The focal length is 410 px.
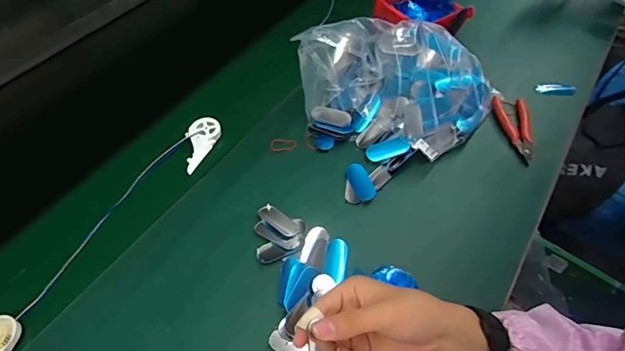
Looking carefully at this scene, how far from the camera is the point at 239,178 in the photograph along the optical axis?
0.54 metres

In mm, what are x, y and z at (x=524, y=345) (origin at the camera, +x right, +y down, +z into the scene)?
(182, 148, 357)

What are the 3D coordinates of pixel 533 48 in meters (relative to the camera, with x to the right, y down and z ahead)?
(0.386, -0.223, 0.744)

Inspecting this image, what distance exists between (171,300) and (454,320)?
0.923 feet

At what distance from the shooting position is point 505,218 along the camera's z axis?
515 mm

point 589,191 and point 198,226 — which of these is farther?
point 589,191

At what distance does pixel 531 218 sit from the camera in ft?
1.65

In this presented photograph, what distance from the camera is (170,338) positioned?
0.40 m

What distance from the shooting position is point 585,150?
0.81 m

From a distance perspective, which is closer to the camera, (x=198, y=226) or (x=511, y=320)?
(x=511, y=320)

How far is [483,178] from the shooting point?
565 millimetres

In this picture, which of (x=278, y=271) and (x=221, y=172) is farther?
(x=221, y=172)

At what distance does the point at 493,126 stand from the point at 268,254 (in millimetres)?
380

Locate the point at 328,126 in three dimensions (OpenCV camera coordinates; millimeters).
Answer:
(22, -70, 580)

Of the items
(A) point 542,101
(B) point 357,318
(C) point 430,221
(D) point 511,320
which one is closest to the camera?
(B) point 357,318

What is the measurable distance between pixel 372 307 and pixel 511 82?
1.696 feet

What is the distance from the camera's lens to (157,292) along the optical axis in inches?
16.64

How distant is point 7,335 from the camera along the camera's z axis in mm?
403

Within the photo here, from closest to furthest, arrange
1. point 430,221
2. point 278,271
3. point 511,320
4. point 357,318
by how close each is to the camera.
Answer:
point 357,318 → point 511,320 → point 278,271 → point 430,221

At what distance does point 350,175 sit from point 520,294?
1.365 ft

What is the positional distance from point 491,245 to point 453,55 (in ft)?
0.84

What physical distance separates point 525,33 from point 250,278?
68.4cm

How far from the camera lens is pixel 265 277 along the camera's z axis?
45.3cm
